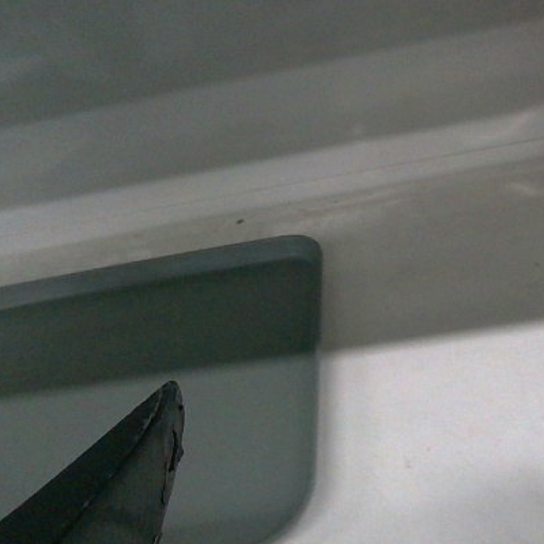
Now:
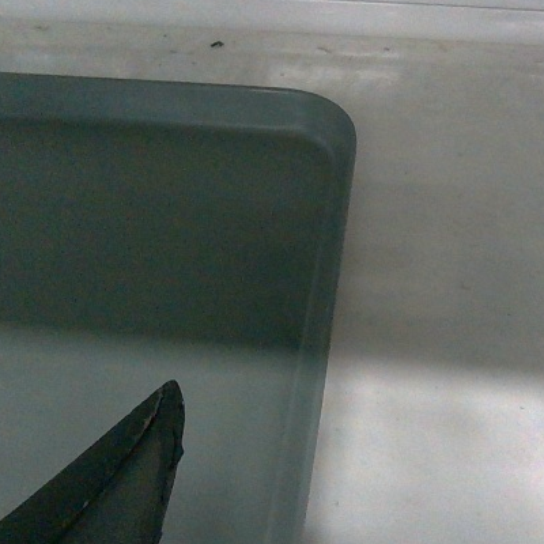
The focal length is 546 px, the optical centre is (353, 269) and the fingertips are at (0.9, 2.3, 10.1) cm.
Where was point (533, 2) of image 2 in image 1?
[426, 154]
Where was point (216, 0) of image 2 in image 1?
[236, 197]
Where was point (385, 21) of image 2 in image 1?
[333, 186]
